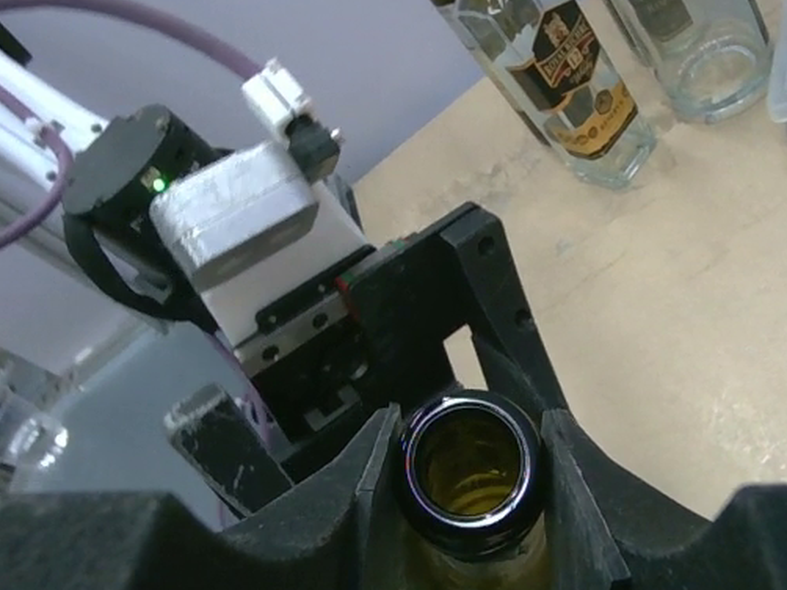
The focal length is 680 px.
Q: What's the distance between the gripper's fingertips and the wine bottle @ (516, 8)? (Unit: millimeters) Leave out the unit.
A: 383
